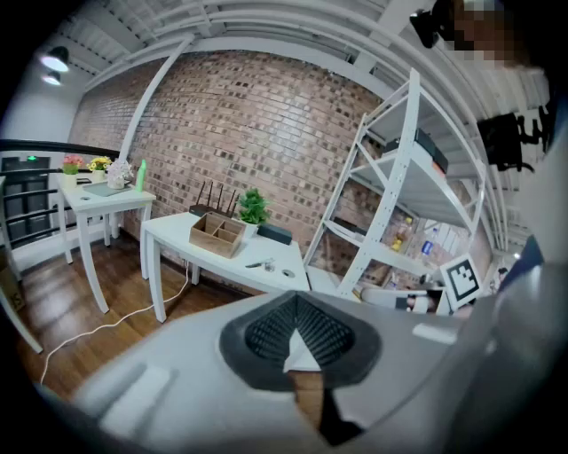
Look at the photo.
(1) Give me the depth of point column 199, row 132. (Unit: centimetres)
Solution: Looks like 86.2 centimeters.
(2) Any box in view?
Solution: Yes
